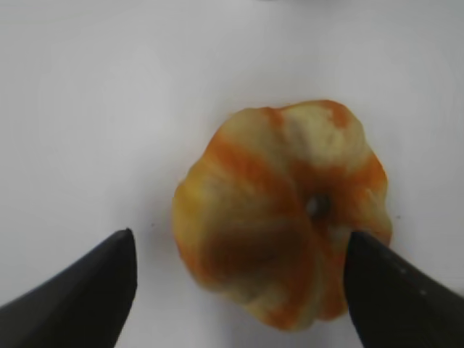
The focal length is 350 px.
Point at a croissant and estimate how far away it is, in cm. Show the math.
Position in the image: (283, 213)
Opposite edges: (230, 298), (349, 110)
Span in pixels = sqrt((349 - 230)^2 + (298 - 110)^2) = 222 px
Real span: about 9.3 cm
Distance = focal length * real span / span in pixels = 350 * 9.3 / 222 = 14.7 cm
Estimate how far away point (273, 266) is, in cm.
13.5
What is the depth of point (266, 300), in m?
0.139
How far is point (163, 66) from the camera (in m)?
0.165
